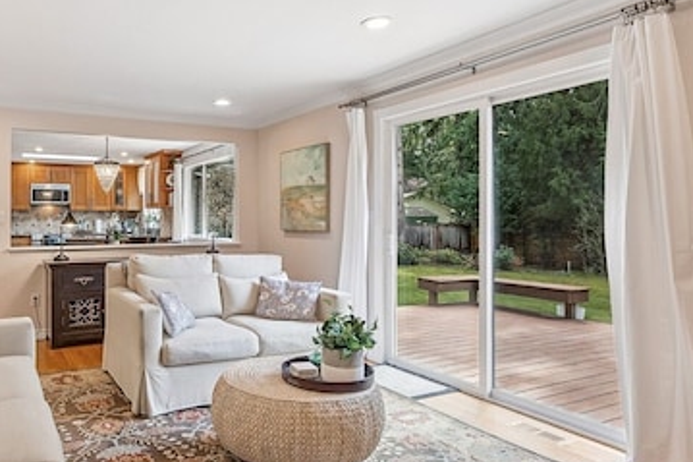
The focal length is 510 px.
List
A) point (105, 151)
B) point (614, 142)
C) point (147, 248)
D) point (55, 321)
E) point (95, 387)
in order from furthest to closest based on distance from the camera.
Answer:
1. point (105, 151)
2. point (147, 248)
3. point (55, 321)
4. point (95, 387)
5. point (614, 142)

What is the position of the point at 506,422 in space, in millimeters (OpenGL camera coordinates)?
(908, -1142, -3348)

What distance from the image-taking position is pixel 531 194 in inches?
139

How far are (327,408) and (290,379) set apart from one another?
28 centimetres

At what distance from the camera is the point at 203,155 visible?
6.82 meters

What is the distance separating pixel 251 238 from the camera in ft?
19.2

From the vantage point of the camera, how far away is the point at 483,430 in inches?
126

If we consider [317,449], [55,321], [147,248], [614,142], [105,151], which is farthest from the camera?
[105,151]

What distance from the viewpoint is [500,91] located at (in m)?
3.57

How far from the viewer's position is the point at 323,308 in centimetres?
384

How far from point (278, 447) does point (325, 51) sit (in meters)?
2.56

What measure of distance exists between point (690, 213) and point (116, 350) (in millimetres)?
3367

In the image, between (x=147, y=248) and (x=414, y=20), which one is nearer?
(x=414, y=20)

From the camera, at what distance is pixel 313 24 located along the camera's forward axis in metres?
3.04

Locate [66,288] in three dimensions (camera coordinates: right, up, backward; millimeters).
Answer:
(-2693, -561, -4484)

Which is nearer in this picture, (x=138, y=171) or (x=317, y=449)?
(x=317, y=449)

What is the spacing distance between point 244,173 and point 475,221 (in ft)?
9.54

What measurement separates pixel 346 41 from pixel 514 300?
6.66 ft

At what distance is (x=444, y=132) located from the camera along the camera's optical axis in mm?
4037

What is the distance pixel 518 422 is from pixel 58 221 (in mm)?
7000

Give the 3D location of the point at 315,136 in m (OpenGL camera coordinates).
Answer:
(-0.34, 0.93, -5.01)

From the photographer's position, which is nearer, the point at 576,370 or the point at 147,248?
the point at 576,370

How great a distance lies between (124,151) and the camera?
7.16 metres
